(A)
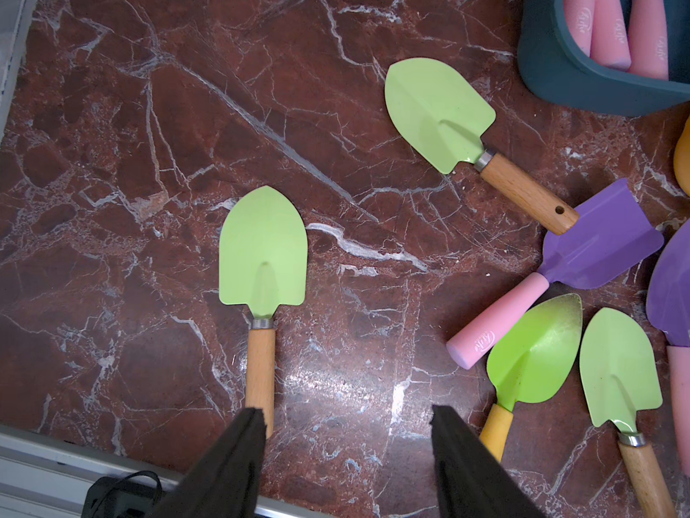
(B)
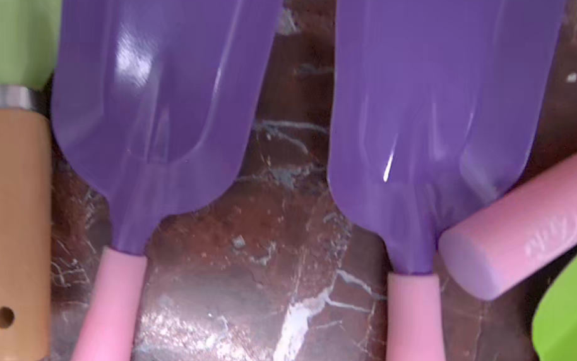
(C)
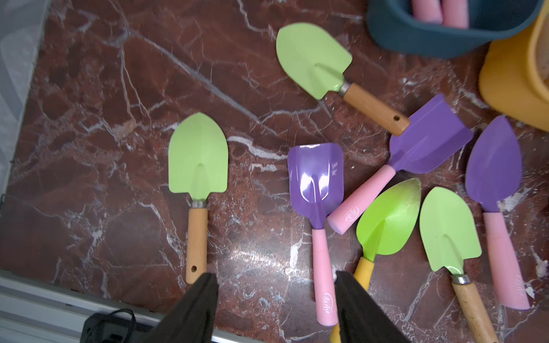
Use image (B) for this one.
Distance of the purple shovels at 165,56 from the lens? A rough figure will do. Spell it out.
Fourteen centimetres
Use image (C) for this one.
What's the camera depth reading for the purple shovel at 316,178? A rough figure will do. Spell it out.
Twenty-four centimetres
